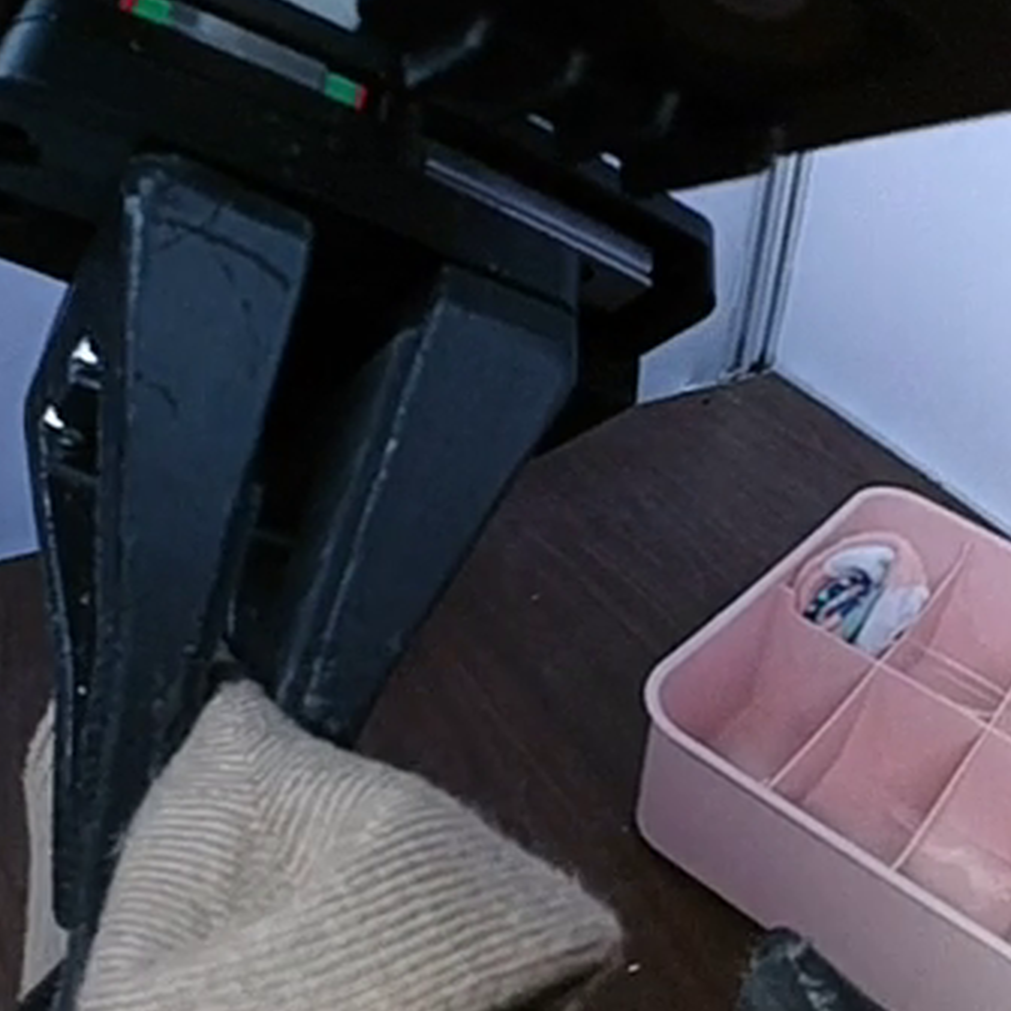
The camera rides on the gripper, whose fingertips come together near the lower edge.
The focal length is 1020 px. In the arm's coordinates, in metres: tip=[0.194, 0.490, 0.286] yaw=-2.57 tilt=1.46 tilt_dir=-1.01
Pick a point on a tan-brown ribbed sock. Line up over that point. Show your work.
Tan-brown ribbed sock: pixel (332, 985)
Going straight down, the gripper lands at: (440, 990)
Error right in the picture ≈ -0.009 m
Error up in the picture ≈ -0.016 m
Picture right, in the arm's axes = (cos(yaw), sin(yaw)) = (cos(-2.57), sin(-2.57)) = (-0.841, -0.541)
Picture up, in the arm's axes = (-sin(yaw), cos(yaw)) = (0.541, -0.841)
Move = error right · picture right + error up · picture up = -0.009 · (-0.841, -0.541) + (-0.016) · (0.541, -0.841) = (-0.001, 0.018) m
Target = tip + move = (0.194, 0.490) + (-0.001, 0.018) = (0.193, 0.508) m
Distance to move = √((-0.001)² + 0.018²) = 0.018 m
Lined up before the move (within 0.02 m)? 0.018 < 0.02, so yes
